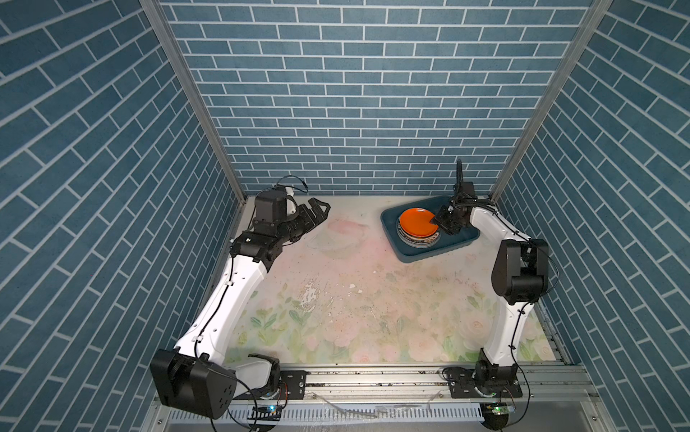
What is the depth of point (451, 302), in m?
0.920
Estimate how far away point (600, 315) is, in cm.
72.1
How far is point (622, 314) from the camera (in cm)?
67.0
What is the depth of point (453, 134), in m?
1.037
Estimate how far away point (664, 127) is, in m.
0.576
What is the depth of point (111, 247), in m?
0.610
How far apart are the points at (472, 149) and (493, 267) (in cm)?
65.5
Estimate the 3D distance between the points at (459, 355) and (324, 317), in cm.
43.9
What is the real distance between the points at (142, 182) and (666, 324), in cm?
128.8
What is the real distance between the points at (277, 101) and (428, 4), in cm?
55.2
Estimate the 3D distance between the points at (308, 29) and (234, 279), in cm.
73.2
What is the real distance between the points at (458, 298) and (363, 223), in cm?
47.5
